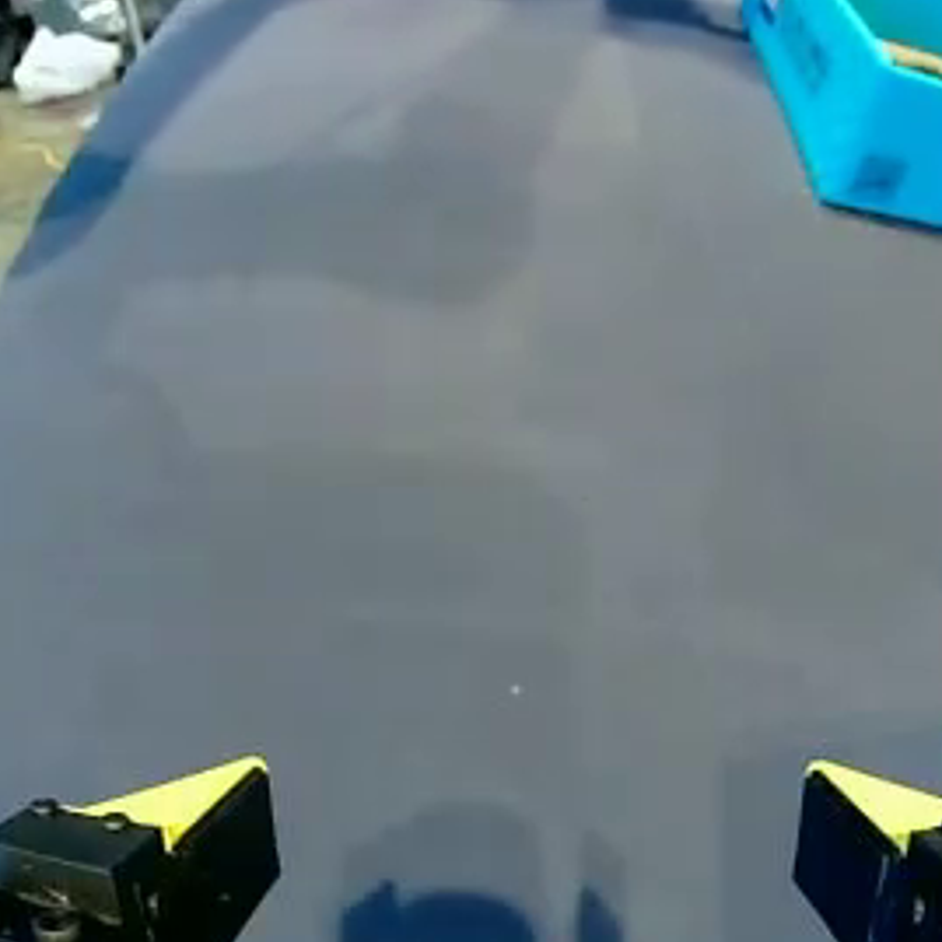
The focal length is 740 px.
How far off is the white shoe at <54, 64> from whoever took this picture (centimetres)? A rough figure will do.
162 cm
